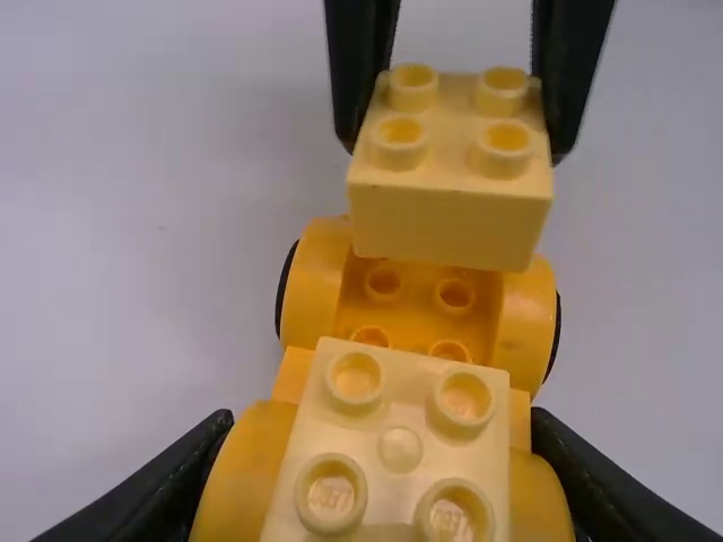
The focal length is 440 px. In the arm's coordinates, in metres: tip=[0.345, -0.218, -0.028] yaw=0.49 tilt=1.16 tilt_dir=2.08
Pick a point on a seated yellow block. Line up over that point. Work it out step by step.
Seated yellow block: at (398, 444)
Spot straight below the gripper: (373, 435)
Offset right in the picture: about 0.005 m
Offset up in the picture: about -0.013 m
Picture right, in the arm's axes = (cos(yaw), sin(yaw)) = (cos(0.49), sin(0.49)) = (0.882, 0.471)
Picture up, in the arm's axes = (-sin(yaw), cos(yaw)) = (-0.471, 0.882)
Move = offset right * picture right + offset up * picture up = 0.005 * (0.882, 0.471) + (-0.013) * (-0.471, 0.882) = (0.011, -0.009) m
Target = tip + move = (0.345, -0.218) + (0.011, -0.009) = (0.356, -0.227) m
Distance to move = sqrt(0.011^2 + (-0.009)^2) = 0.014 m
Lined up to begin with (within 0.02 m)? 0.014 < 0.02, so yes
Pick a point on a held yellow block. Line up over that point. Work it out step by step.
Held yellow block: at (446, 221)
Spot straight below the gripper: (373, 435)
Offset right in the picture: about 0.014 m
Offset up in the picture: about 0.020 m
Picture right, in the arm's axes = (cos(yaw), sin(yaw)) = (cos(0.49), sin(0.49)) = (0.882, 0.471)
Picture up, in the arm's axes = (-sin(yaw), cos(yaw)) = (-0.471, 0.882)
Move = offset right * picture right + offset up * picture up = 0.014 * (0.882, 0.471) + 0.020 * (-0.471, 0.882) = (0.003, 0.024) m
Target = tip + move = (0.345, -0.218) + (0.003, 0.024) = (0.348, -0.194) m
Distance to move = sqrt(0.003^2 + 0.024^2) = 0.024 m
Lined up to begin with (within 0.02 m)? 0.024 >= 0.02, so no
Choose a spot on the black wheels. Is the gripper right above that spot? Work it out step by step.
Black wheels: at (556, 343)
Spot straight below the gripper: (373, 435)
Offset right in the picture: about 0.040 m
Offset up in the picture: about 0.016 m
Picture right, in the arm's axes = (cos(yaw), sin(yaw)) = (cos(0.49), sin(0.49)) = (0.882, 0.471)
Picture up, in the arm's axes = (-sin(yaw), cos(yaw)) = (-0.471, 0.882)
Move = offset right * picture right + offset up * picture up = 0.040 * (0.882, 0.471) + 0.016 * (-0.471, 0.882) = (0.028, 0.033) m
Target = tip + move = (0.345, -0.218) + (0.028, 0.033) = (0.373, -0.185) m
Distance to move = sqrt(0.028^2 + 0.033^2) = 0.043 m
Lined up (within 0.02 m)? 0.043 >= 0.02, so no
